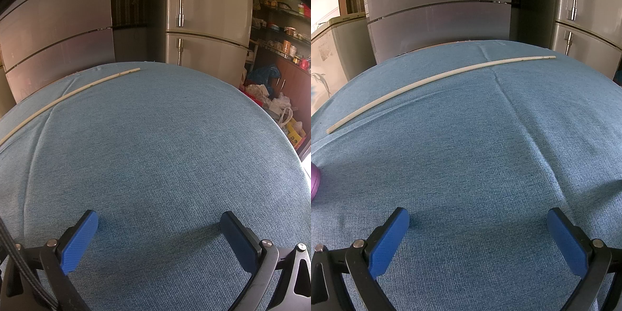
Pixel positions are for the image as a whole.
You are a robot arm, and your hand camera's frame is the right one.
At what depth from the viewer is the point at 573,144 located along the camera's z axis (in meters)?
0.149

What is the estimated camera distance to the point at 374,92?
0.827ft

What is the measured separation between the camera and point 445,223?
0.110m

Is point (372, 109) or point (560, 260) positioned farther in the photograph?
point (372, 109)

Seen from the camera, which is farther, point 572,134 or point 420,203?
point 572,134

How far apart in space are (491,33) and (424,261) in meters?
0.685

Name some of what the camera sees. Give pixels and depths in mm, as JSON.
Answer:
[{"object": "long thin cream strip", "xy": [435, 77], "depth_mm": 246}]

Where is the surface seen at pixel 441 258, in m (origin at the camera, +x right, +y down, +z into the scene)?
(-0.018, 0.070, 0.094)

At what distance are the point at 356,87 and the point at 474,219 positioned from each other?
0.379 metres

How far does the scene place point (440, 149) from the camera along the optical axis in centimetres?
15.3

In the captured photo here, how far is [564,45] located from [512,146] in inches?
28.99

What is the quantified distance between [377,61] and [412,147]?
2.003 feet

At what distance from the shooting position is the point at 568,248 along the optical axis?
0.066m

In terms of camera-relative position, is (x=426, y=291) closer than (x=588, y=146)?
Yes

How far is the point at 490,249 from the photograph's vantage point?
96 millimetres

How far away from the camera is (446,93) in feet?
0.713

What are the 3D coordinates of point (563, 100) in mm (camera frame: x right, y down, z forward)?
(144, -84, 203)

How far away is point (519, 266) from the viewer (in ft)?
0.282
